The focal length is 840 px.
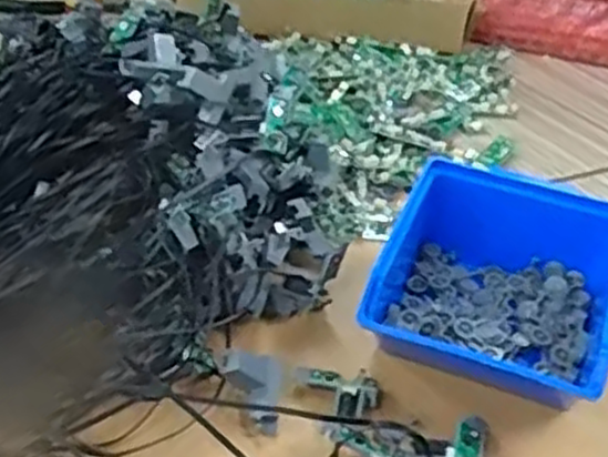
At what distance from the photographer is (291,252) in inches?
19.49

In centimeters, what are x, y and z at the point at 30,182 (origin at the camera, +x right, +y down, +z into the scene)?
(-15.0, -2.5, 45.6)

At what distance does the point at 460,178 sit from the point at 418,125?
0.174m

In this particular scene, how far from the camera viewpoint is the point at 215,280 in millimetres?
433

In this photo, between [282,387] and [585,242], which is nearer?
[282,387]

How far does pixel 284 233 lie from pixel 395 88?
0.258 metres

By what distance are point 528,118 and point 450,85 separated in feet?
0.232

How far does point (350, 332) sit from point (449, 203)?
95 mm

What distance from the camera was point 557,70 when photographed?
0.757m

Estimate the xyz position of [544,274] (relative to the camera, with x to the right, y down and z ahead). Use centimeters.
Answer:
(13.9, 2.7, 49.5)

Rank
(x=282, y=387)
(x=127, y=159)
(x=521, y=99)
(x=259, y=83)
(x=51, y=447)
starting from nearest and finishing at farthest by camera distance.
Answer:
(x=51, y=447)
(x=282, y=387)
(x=127, y=159)
(x=259, y=83)
(x=521, y=99)

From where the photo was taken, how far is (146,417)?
39.8 cm

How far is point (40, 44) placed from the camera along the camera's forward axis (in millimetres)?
572

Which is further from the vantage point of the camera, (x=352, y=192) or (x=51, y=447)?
(x=352, y=192)

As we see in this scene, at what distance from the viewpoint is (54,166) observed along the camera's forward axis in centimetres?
46.6

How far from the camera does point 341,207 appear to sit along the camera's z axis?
54.0 centimetres

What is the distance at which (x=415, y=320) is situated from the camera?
0.446 metres

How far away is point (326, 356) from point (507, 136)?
0.271 metres

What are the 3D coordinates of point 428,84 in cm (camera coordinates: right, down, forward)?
(10.3, -11.9, 70.6)

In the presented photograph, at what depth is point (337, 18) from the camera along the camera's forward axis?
0.772 metres

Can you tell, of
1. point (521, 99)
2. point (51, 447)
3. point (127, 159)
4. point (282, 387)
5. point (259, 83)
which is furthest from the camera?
point (521, 99)
